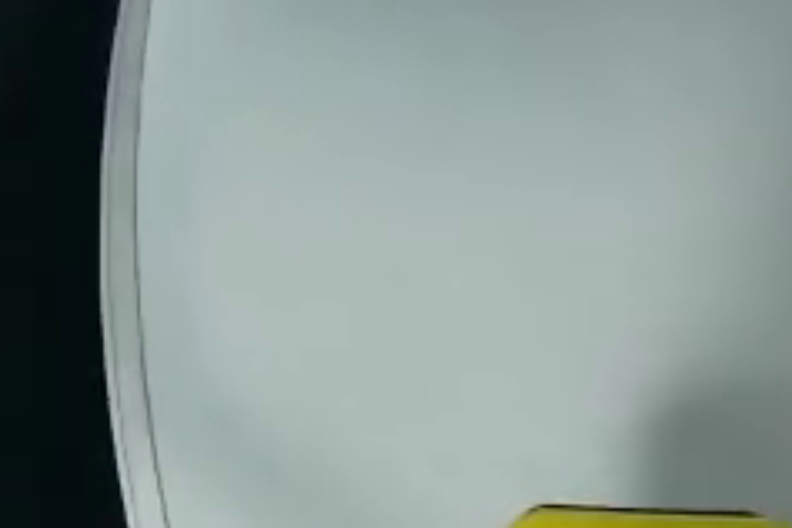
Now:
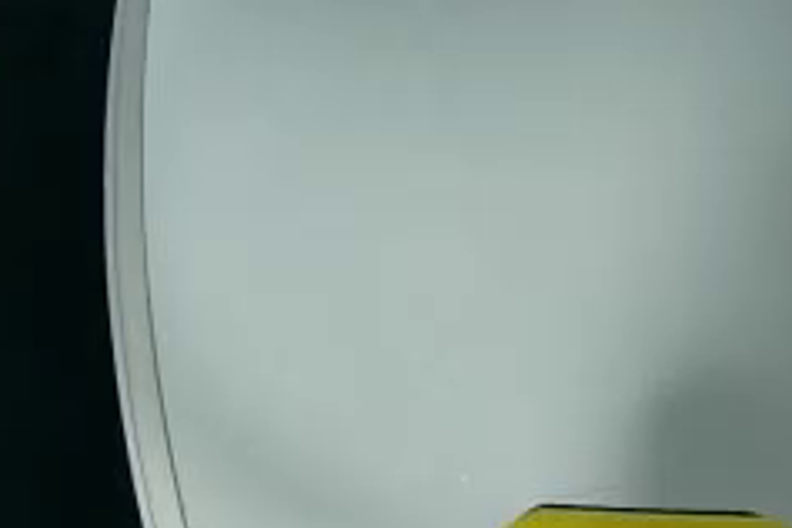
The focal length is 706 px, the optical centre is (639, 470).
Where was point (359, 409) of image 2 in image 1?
[339, 401]
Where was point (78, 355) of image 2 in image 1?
[71, 344]
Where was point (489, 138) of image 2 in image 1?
[477, 131]
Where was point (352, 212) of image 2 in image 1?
[339, 203]
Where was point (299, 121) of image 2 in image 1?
[291, 114]
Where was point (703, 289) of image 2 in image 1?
[690, 283]
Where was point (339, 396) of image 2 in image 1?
[320, 387]
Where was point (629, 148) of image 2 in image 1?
[618, 141]
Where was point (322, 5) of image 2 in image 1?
out of view
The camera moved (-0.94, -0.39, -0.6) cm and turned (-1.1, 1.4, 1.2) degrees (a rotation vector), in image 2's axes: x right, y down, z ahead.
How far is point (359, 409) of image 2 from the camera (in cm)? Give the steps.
Match in image 1: (339, 401)
Lens distortion: too large to triangulate
Depth by eye ≈ 18.6 cm
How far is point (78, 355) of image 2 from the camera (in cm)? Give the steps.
Match in image 1: (71, 344)
Lens distortion: too large to triangulate
Depth by eye ≈ 18.1 cm
